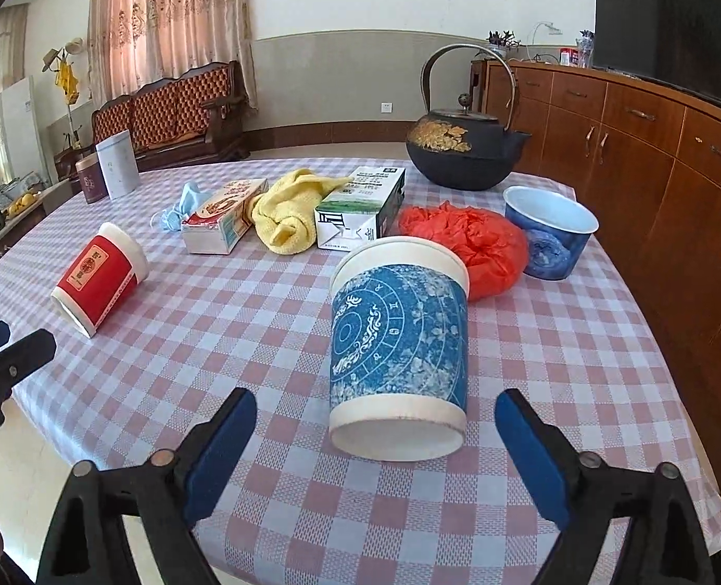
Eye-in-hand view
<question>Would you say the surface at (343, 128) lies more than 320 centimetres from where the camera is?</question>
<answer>no</answer>
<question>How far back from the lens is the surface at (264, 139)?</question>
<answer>235.0 centimetres</answer>
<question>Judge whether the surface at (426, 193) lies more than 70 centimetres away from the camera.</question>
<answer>no</answer>
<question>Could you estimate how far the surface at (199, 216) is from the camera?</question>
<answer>27.7 centimetres</answer>
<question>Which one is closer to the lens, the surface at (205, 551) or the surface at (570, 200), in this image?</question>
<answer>the surface at (205, 551)</answer>
